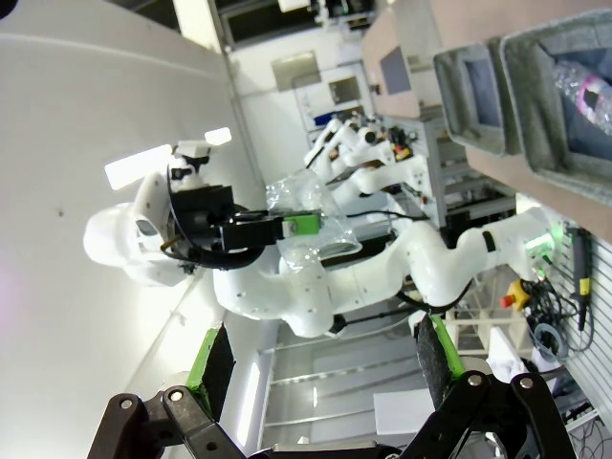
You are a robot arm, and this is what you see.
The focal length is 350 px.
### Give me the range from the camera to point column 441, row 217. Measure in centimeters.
It's about 188.1 cm away.

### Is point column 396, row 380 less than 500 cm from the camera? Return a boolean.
true

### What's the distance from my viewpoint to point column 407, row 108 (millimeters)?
Somewhere near 1773 mm.

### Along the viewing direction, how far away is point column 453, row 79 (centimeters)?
I'd estimate 75.0 cm.

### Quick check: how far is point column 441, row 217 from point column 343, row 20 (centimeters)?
I get 415.5 cm.

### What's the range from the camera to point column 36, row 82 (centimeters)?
Approximately 140.6 cm.

